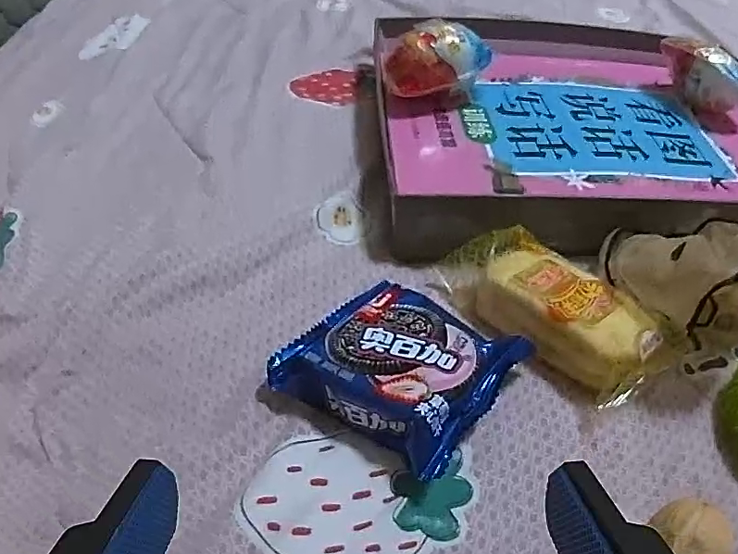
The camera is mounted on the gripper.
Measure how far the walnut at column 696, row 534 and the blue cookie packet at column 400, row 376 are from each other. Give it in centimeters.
About 10.9 centimeters, straight-line.
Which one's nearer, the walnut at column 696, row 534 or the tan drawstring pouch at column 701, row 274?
Closer: the walnut
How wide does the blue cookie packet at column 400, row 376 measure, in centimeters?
6.7 centimeters wide.
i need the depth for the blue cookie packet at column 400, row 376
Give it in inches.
Maybe 7.3 inches.
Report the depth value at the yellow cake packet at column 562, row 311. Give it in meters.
It's roughly 0.206 meters from the lens.
